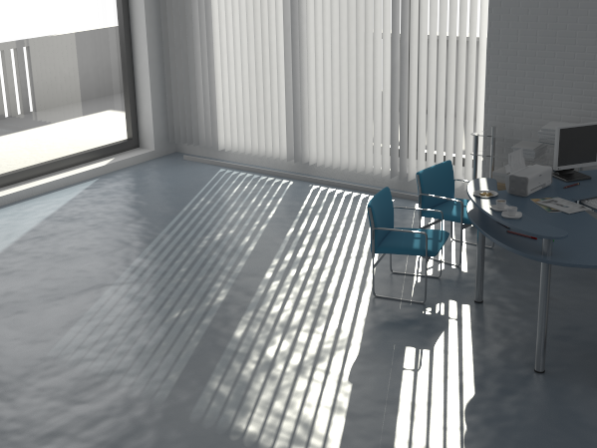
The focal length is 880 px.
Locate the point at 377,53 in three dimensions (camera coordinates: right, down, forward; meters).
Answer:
(0.77, -1.69, 8.78)

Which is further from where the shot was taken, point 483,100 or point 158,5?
point 158,5

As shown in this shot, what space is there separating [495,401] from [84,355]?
2610 millimetres

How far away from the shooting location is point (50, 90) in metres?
9.63

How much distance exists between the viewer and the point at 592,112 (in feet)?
25.0

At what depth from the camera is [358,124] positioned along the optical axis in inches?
359

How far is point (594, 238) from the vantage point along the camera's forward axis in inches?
218

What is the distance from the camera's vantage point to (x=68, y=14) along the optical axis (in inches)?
380

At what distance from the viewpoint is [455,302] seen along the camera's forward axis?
6520mm

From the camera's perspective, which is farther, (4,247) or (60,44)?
(60,44)

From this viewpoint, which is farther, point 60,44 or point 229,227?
point 60,44

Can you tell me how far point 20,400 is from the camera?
5247 mm

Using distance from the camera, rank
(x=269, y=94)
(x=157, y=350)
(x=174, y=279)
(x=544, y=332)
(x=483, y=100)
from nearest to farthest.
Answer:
(x=544, y=332) → (x=157, y=350) → (x=174, y=279) → (x=483, y=100) → (x=269, y=94)

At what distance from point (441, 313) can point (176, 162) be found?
16.5ft

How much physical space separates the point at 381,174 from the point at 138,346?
412cm

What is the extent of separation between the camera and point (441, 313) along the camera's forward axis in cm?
634

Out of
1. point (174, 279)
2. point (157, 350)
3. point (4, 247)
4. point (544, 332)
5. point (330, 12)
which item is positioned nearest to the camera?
point (544, 332)

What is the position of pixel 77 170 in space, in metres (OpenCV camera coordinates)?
(-2.51, -0.61, 9.88)

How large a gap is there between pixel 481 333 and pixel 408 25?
367cm

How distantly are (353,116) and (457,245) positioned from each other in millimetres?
2175

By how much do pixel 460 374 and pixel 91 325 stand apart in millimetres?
2566

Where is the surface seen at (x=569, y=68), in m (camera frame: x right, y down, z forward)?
(2.28, -1.32, 7.64)

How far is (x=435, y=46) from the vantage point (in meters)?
8.46
